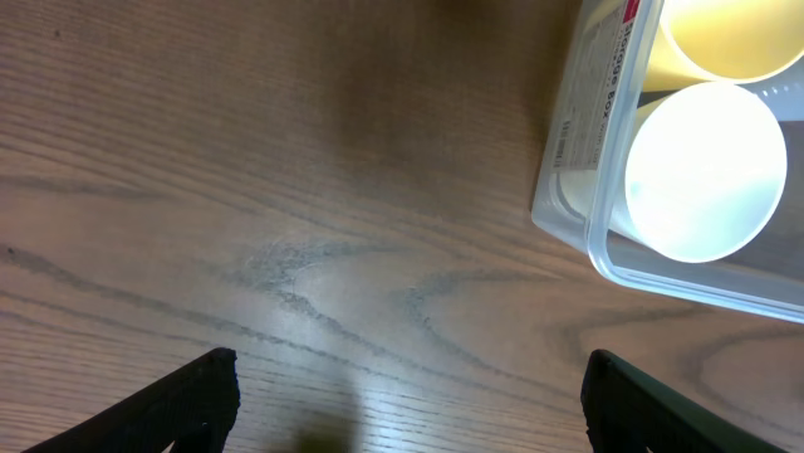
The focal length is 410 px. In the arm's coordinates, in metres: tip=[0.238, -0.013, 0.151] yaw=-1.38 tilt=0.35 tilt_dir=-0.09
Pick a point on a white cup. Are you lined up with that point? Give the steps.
White cup: at (701, 186)
Going straight down, the gripper lands at: (376, 253)
Gap right in the picture ~ 0.144 m
Gap up in the picture ~ 0.044 m
Picture right, in the arm's axes = (cos(yaw), sin(yaw)) = (cos(-1.38), sin(-1.38)) = (0.190, -0.982)
Picture up, in the arm's axes = (-sin(yaw), cos(yaw)) = (0.982, 0.190)
Move = gap right * picture right + gap up * picture up = 0.144 * (0.190, -0.982) + 0.044 * (0.982, 0.190) = (0.071, -0.133) m
Goal = tip + move = (0.238, -0.013) + (0.071, -0.133) = (0.309, -0.146) m
Distance to move = sqrt(0.071**2 + (-0.133)**2) = 0.151 m
Lined up (within 0.02 m)? 0.151 >= 0.02, so no
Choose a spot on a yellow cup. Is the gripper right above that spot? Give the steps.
Yellow cup: at (726, 39)
Going straight down, the gripper lands at: (376, 253)
Gap right in the picture ~ 0.163 m
Gap up in the picture ~ 0.114 m
Picture right, in the arm's axes = (cos(yaw), sin(yaw)) = (cos(-1.38), sin(-1.38)) = (0.190, -0.982)
Picture up, in the arm's axes = (-sin(yaw), cos(yaw)) = (0.982, 0.190)
Move = gap right * picture right + gap up * picture up = 0.163 * (0.190, -0.982) + 0.114 * (0.982, 0.190) = (0.143, -0.138) m
Goal = tip + move = (0.238, -0.013) + (0.143, -0.138) = (0.381, -0.151) m
Distance to move = sqrt(0.143**2 + (-0.138)**2) = 0.199 m
Lined up (within 0.02 m)? 0.199 >= 0.02, so no
